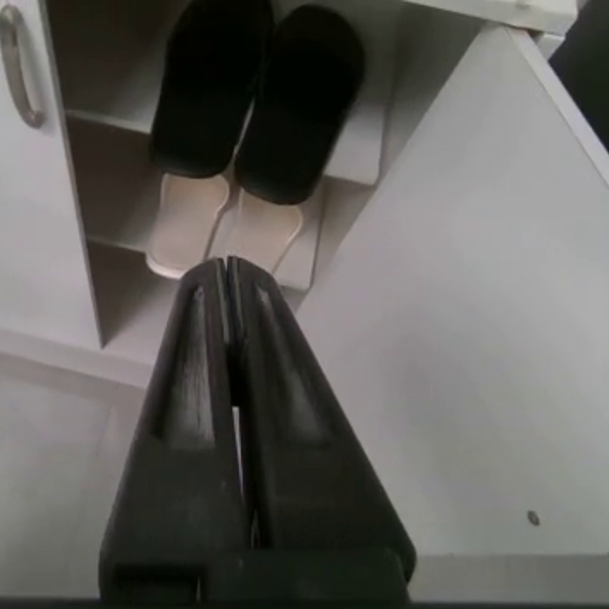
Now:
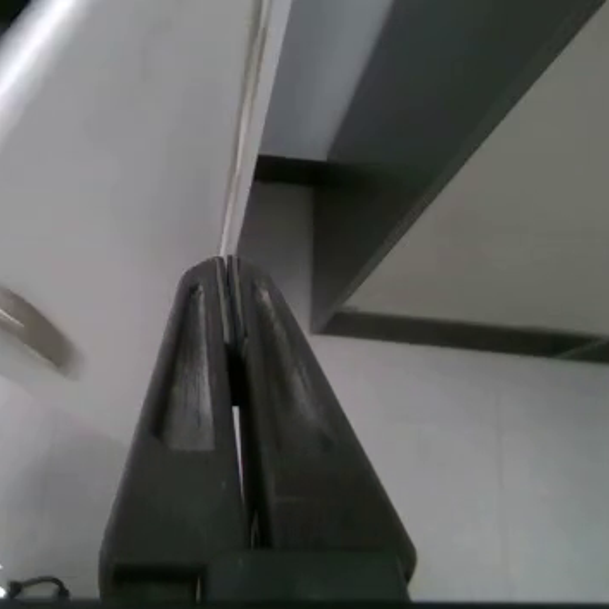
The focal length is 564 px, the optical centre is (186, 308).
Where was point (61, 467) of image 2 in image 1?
[101, 526]
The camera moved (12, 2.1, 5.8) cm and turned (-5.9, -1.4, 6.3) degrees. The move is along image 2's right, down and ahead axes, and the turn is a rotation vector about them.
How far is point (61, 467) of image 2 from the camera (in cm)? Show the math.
Same point in image 1: (101, 526)
Lens distortion: small
Without the rotation = (101, 526) rotated by (5.9, 1.4, -6.3) degrees = (138, 468)
Parallax in x = 138 - 61 = 77 px
Pixels from centre = 138 - 186 = -48 px
Depth = (focal length * move right - pixels from centre * move ahead) / parallax = (564 * 12 - (-48) * 5.8) / 77 = (6768 - (-278.4)) / 77 = 7046.4 / 77 = 91.5 cm
